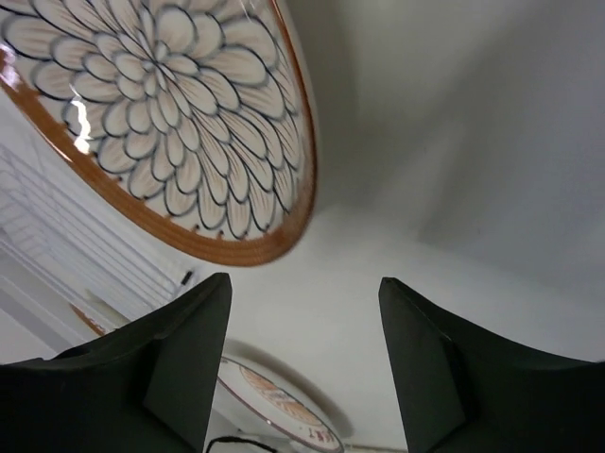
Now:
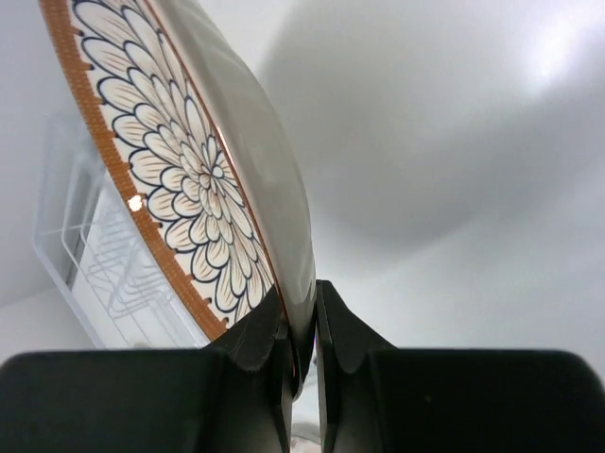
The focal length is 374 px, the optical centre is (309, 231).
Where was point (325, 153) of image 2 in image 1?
out of view
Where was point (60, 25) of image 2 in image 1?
out of view
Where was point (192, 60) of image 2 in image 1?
out of view
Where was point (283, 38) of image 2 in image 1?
out of view
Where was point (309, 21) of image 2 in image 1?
out of view
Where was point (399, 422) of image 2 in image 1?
on the gripper
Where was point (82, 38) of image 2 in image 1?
out of view
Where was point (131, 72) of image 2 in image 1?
out of view
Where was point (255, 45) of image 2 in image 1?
out of view
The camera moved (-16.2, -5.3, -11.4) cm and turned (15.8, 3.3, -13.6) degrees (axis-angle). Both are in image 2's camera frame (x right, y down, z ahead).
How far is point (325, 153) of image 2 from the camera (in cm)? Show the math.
In image 1: out of view, so can't triangulate
Depth ~ 33.6 cm
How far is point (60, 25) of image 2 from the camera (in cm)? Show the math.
In image 1: out of view, so can't triangulate
Depth ~ 16.4 cm
